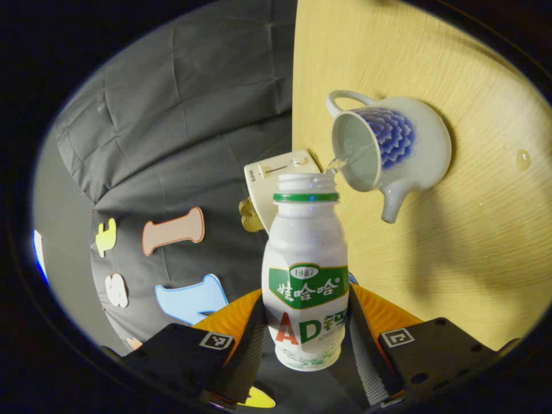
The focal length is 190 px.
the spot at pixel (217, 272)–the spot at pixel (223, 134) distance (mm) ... 472
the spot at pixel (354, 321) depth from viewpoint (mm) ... 80
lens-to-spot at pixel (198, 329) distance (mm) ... 70
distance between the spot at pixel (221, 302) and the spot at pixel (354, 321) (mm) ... 494
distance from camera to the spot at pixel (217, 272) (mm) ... 495
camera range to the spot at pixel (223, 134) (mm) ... 520
